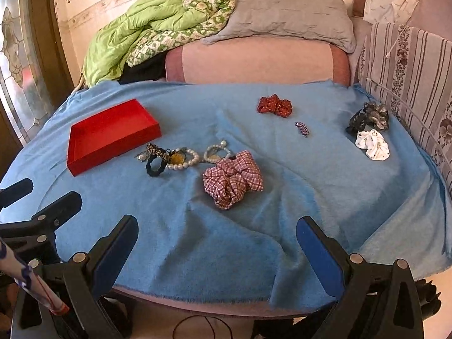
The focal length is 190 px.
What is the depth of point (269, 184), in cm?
29.1
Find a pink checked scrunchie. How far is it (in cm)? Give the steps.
Pixel: (226, 182)
Edge pixels: (208, 193), (257, 166)
Size in pixels = √((257 - 208)² + (193 - 166)²) = 56 px
Physical size ≈ 8.2 cm
Distance = focal length · physical size / size in pixels = 190 · 8.2 / 56 = 27.8 cm
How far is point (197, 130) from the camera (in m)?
0.441
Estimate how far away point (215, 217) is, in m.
0.238
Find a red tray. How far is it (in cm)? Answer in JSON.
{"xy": [123, 127], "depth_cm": 48.2}
